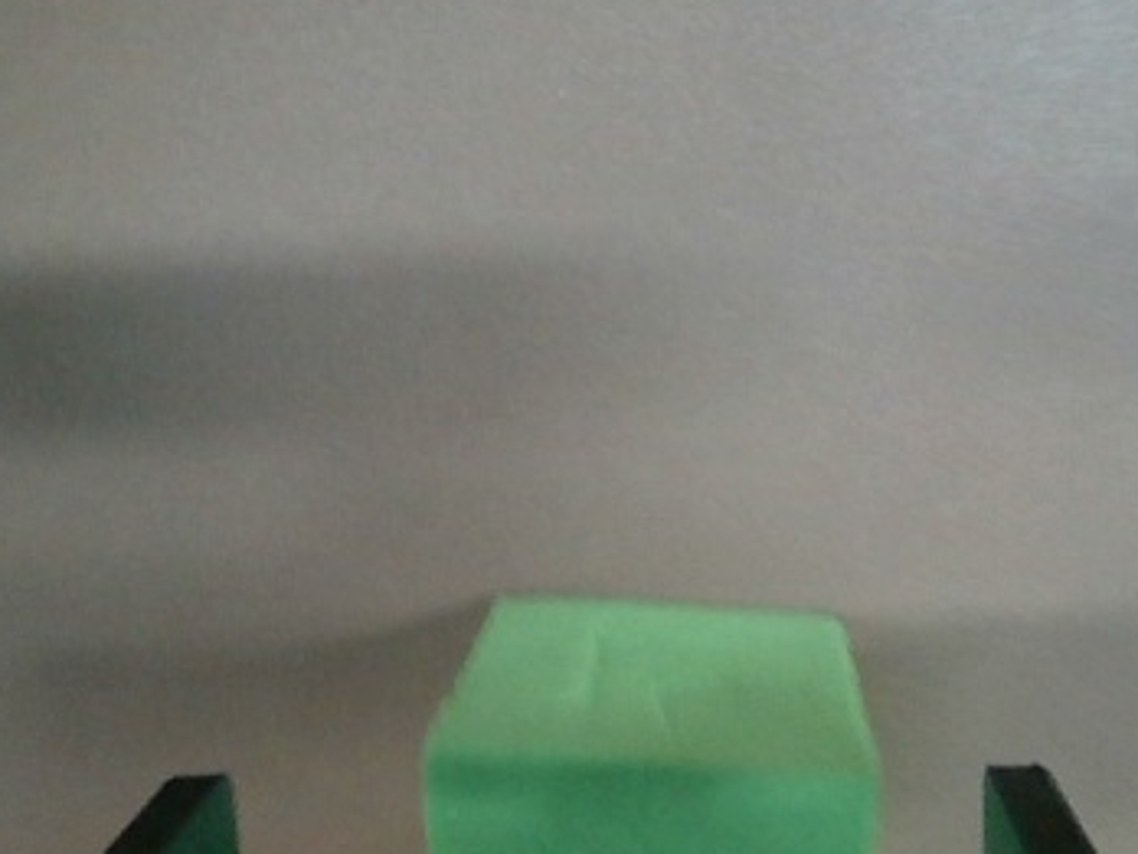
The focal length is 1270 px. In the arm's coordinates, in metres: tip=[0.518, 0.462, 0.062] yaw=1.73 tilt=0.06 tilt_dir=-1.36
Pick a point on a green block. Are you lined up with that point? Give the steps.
Green block: pixel (649, 770)
Where the gripper would land: (614, 786)
Offset right in the picture ~ 0.006 m
Offset up in the picture ~ 0.003 m
Picture right, in the arm's axes = (cos(yaw), sin(yaw)) = (cos(1.73), sin(1.73)) = (-0.159, 0.987)
Picture up, in the arm's axes = (-sin(yaw), cos(yaw)) = (-0.987, -0.159)
Move = offset right * picture right + offset up * picture up = 0.006 * (-0.159, 0.987) + 0.003 * (-0.987, -0.159) = (-0.004, 0.005) m
Target = tip + move = (0.518, 0.462) + (-0.004, 0.005) = (0.514, 0.467) m
Length of the move = sqrt((-0.004)**2 + 0.005**2) = 0.006 m
Lined up (within 0.02 m)? 0.006 < 0.02, so yes
